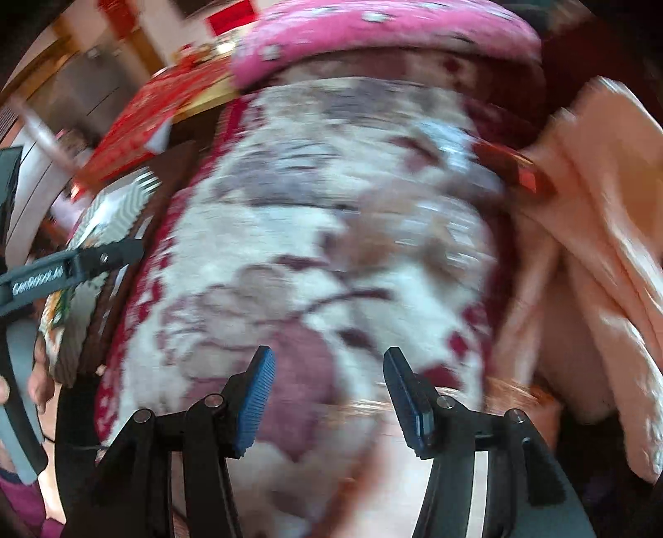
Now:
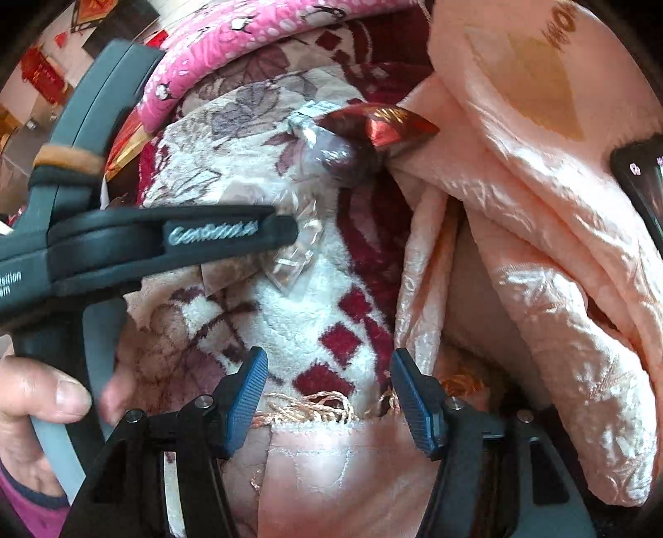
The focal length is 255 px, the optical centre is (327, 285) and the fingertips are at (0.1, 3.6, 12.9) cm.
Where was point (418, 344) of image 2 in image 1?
[518, 359]
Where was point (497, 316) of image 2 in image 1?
[578, 343]
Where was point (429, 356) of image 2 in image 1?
[528, 369]
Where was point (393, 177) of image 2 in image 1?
[511, 215]
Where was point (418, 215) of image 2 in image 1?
[535, 256]
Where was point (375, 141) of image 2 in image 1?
[522, 187]
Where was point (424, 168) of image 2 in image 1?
[552, 223]
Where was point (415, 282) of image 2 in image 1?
[525, 308]
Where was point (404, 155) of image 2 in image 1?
[525, 201]
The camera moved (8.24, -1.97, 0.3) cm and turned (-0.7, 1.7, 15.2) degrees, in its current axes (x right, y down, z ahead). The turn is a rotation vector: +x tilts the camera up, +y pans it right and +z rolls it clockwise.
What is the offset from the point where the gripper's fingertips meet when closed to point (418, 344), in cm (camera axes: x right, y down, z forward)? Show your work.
Match in image 1: (518, 359)
Lens distortion: too large to triangulate
Depth by eye: about 12.8 cm
Right of the camera: about 4.9 cm
Down from the camera: about 3.2 cm
From the fingertips = (right, down, depth) - fingertips = (4.9, 3.2, 12.8) - (0.1, 3.6, 12.9) = (4.8, -0.4, -0.1) cm
Would the fingertips close on that exact spot? maybe
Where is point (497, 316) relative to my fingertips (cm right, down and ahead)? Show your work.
Match in image 1: (578, 343)
Lens distortion: too large to triangulate
Depth by eye: about 11.1 cm
Right of the camera: about 8.9 cm
Down from the camera: about 1.6 cm
From the fingertips = (right, down, depth) - fingertips = (8.9, 1.6, 11.1) - (0.1, 3.6, 12.9) = (8.8, -2.0, -1.8) cm
Would the fingertips close on that exact spot? no
